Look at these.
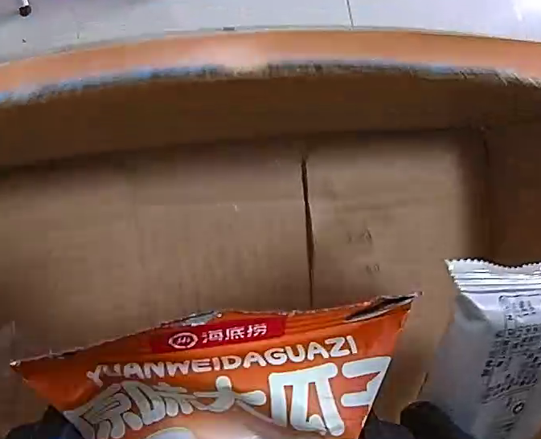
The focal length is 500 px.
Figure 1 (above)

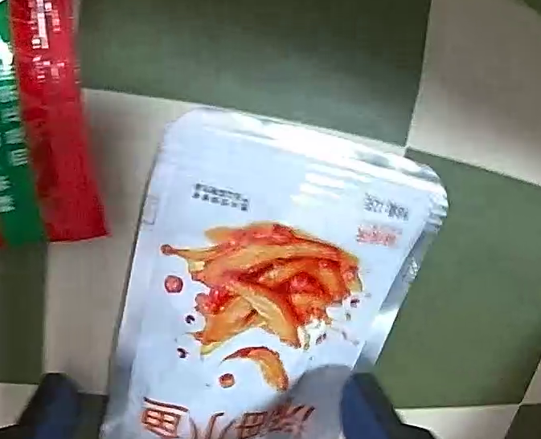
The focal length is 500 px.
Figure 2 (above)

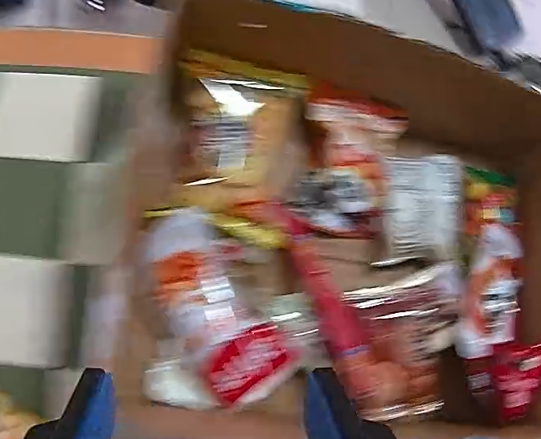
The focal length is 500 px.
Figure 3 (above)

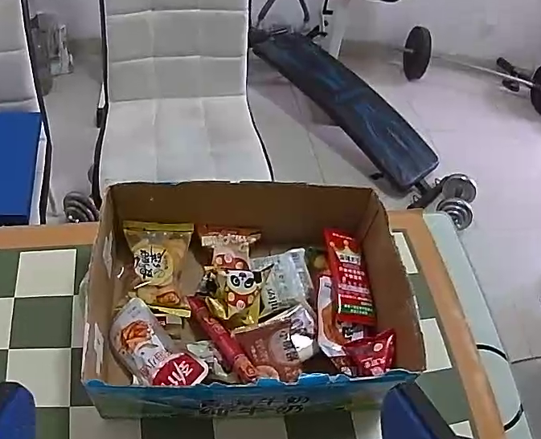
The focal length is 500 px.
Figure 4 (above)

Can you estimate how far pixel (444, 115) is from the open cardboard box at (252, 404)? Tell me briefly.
Approximately 211.9 centimeters.
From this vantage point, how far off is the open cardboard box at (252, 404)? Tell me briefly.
The depth is 45.4 centimeters.
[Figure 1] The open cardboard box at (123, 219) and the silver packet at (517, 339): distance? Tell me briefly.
Estimated: 16.3 centimeters.
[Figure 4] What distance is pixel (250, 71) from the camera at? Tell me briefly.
223.6 centimeters.
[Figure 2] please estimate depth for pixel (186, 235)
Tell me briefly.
10.6 centimeters, roughly.
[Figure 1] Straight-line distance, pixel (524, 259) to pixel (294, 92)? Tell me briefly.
That's roughly 17.4 centimeters.
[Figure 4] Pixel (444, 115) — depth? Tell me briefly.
It's about 226.0 centimeters away.
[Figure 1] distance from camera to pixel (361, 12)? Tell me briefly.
103.2 centimeters, roughly.
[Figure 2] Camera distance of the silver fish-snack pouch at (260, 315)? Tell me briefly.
About 11.4 centimeters from the camera.
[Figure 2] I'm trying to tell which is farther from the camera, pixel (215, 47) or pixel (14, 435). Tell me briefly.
Pixel (215, 47) is further.
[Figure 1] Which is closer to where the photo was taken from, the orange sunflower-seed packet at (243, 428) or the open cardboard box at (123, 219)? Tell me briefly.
Looks like the orange sunflower-seed packet.
